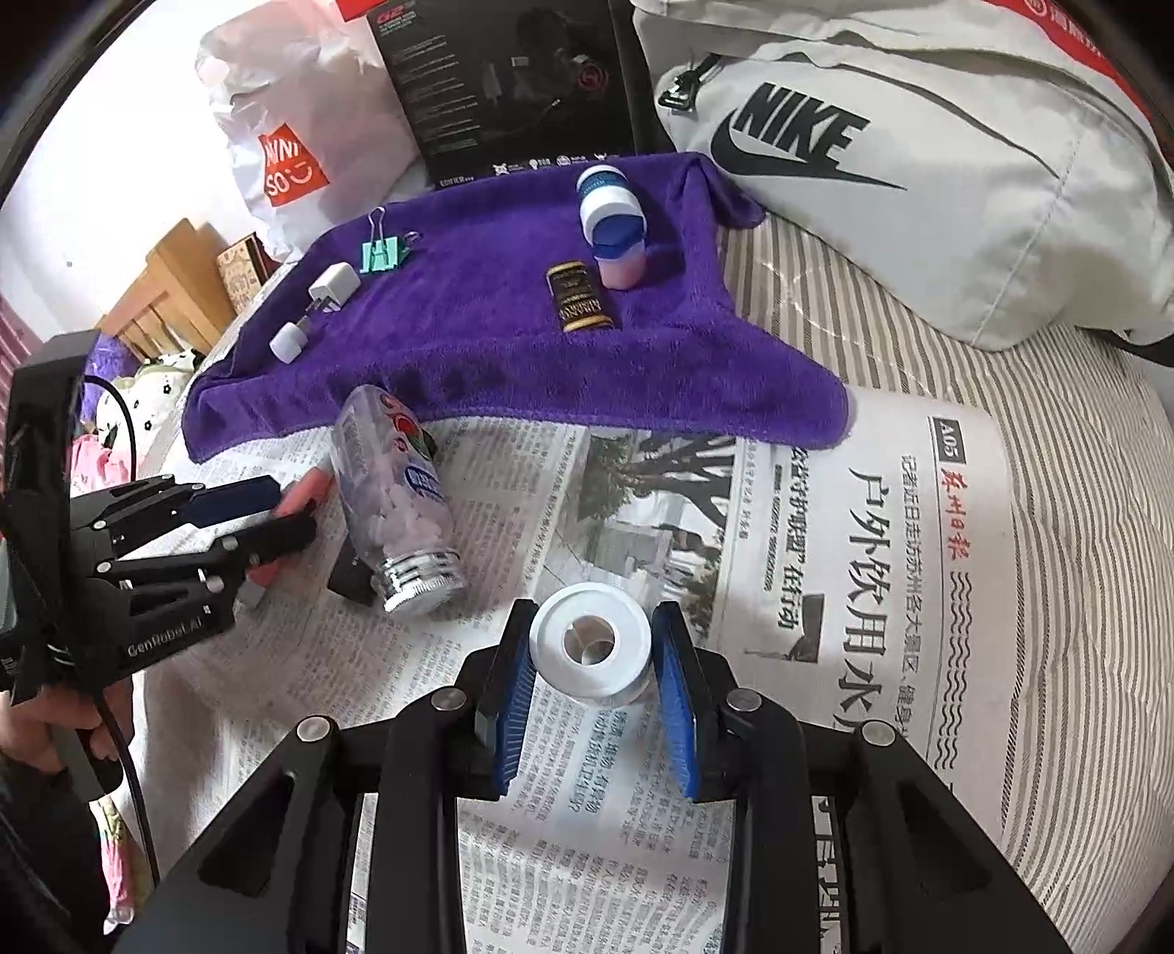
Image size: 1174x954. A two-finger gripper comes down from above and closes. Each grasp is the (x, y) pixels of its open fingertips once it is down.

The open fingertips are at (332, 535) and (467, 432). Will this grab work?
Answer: Yes

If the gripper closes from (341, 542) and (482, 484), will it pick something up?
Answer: Yes

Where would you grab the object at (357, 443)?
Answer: [[343, 543], [475, 481]]

